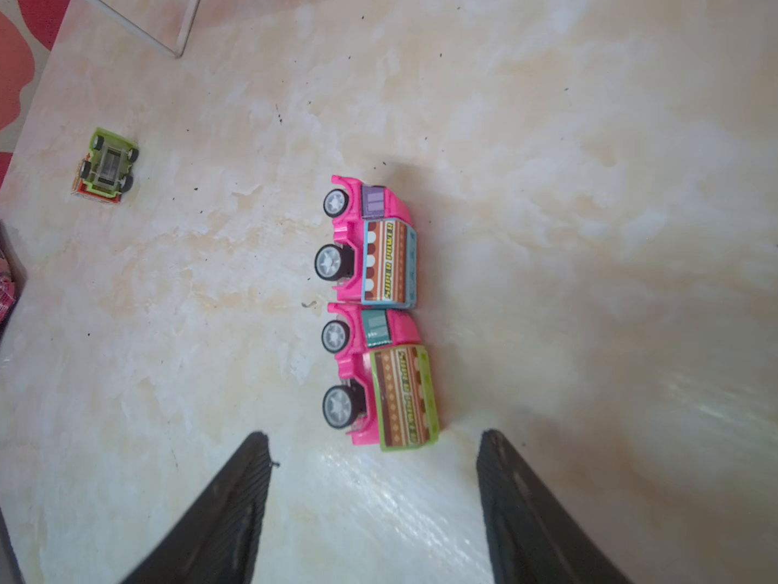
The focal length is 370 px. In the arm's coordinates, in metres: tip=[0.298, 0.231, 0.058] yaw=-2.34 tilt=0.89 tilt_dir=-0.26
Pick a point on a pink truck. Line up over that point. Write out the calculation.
Pink truck: at (384, 401)
Going straight down, the gripper lands at: (410, 438)
Offset right in the picture ≈ -0.008 m
Offset up in the picture ≈ 0.009 m
Picture right, in the arm's axes = (cos(yaw), sin(yaw)) = (cos(-2.34), sin(-2.34)) = (-0.696, -0.718)
Picture up, in the arm's axes = (-sin(yaw), cos(yaw)) = (0.718, -0.696)
Move = offset right × picture right + offset up × picture up = -0.008 × (-0.696, -0.718) + 0.009 × (0.718, -0.696) = (0.012, -0.001) m
Goal = tip + move = (0.298, 0.231) + (0.012, -0.001) = (0.310, 0.230) m
Length of the move = √(0.012² + (-0.001)²) = 0.012 m
Lined up already (within 0.02 m)? 0.012 < 0.02, so yes
